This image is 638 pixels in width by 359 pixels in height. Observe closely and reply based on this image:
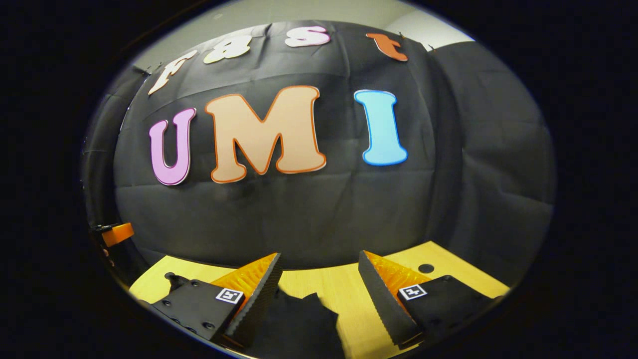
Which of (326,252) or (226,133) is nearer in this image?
(226,133)

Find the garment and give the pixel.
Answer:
(298, 321)

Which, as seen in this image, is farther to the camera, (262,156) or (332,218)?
(332,218)

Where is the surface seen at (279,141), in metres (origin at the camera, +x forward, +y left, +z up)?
(0.449, 0.103, 0.177)

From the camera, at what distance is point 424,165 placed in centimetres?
50.4

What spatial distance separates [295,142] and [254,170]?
0.15 metres

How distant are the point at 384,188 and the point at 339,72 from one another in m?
0.49

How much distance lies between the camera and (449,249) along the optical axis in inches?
25.43

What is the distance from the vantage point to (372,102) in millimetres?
446

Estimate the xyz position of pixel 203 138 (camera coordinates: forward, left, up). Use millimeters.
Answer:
(418, 368, 210)

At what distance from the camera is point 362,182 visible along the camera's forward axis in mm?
500

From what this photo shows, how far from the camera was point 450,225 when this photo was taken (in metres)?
0.60

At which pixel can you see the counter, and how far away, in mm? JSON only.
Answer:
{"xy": [348, 293], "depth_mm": 343}

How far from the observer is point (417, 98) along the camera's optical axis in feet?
1.45

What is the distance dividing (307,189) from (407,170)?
0.35 m

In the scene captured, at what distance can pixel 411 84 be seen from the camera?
42.9cm

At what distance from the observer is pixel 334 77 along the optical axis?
0.42 metres

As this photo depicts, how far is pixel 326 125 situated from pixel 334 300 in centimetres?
54.7

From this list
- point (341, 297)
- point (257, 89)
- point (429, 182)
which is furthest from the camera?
point (429, 182)
